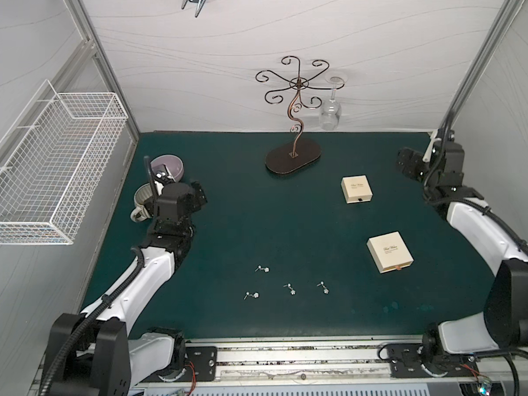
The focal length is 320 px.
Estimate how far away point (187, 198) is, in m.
0.667
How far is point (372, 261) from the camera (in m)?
0.921
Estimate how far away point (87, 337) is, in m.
0.443
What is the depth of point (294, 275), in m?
0.899
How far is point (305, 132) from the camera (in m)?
1.065
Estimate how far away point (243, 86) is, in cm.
110.8
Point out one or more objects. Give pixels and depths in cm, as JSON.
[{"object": "aluminium front base rail", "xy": [356, 362], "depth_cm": 76.7}, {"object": "dark oval stand base", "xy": [285, 158], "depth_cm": 114.3}, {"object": "white wire basket", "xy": [78, 137], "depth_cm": 78.3}, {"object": "bronze scroll stand rod", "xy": [301, 130], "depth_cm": 107.3}, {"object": "clear wine glass", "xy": [331, 110], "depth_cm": 98.3}]
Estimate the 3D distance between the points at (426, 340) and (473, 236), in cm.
28.0
